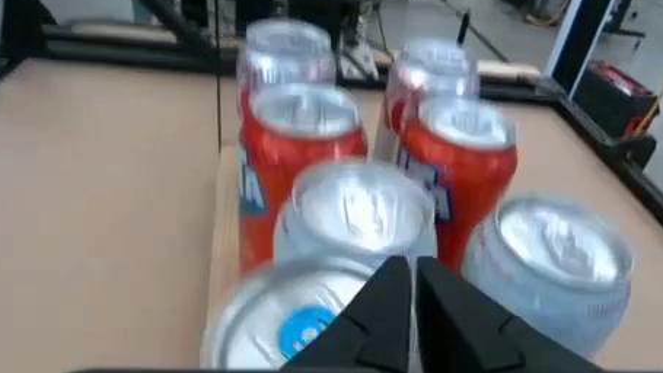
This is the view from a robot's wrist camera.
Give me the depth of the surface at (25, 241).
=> 37 cm.
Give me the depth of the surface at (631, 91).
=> 200 cm.
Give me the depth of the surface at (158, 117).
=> 55 cm.
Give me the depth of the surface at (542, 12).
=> 405 cm.
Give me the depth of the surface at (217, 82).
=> 64 cm.
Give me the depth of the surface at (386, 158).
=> 35 cm.
